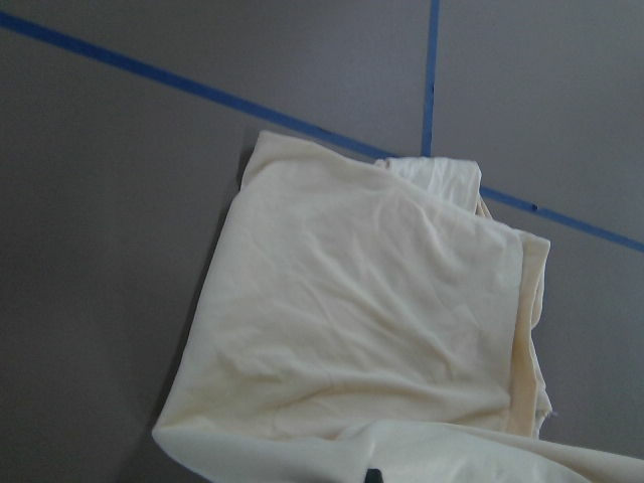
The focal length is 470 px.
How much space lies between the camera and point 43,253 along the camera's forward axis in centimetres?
27.8

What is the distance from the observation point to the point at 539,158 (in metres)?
0.473

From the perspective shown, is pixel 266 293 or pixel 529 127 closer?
pixel 266 293

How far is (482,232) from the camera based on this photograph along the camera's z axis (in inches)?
15.75

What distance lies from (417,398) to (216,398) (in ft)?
0.491

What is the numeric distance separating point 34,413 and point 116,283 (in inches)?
3.27

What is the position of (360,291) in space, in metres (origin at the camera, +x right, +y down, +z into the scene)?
(0.028, 0.034, 0.342)

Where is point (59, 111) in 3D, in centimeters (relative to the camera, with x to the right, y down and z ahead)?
(-16.8, -8.5, 29.8)

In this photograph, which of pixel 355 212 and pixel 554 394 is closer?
pixel 355 212

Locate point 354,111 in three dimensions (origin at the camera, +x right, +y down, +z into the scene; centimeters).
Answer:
(2.7, -11.2, 39.3)

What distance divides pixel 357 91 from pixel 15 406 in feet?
1.079

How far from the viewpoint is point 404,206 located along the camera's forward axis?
36.3 cm

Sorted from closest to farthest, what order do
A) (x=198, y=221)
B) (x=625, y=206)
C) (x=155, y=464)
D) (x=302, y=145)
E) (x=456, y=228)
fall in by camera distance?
(x=155, y=464), (x=198, y=221), (x=302, y=145), (x=456, y=228), (x=625, y=206)

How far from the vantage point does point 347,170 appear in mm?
349

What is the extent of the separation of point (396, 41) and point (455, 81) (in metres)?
0.069

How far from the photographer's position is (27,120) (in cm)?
29.0

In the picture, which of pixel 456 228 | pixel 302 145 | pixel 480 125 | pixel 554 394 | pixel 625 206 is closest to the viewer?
pixel 302 145

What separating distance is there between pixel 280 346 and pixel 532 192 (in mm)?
301

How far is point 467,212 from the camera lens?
0.395 meters

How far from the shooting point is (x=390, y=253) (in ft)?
1.171

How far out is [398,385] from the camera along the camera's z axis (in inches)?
13.44

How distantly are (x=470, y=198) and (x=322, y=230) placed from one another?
0.143m
